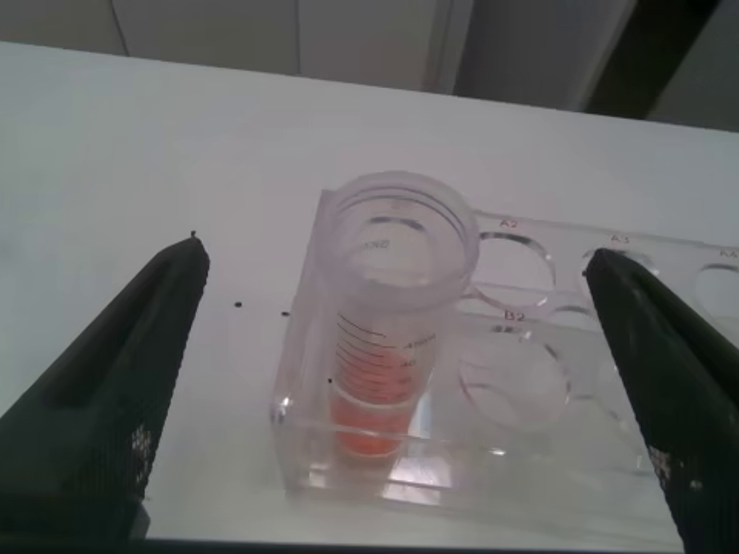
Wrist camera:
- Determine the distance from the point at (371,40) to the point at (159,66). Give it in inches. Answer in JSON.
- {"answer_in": 24.5}
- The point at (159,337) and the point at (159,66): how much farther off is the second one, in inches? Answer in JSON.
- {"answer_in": 8.3}
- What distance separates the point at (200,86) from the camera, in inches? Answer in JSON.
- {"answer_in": 11.7}
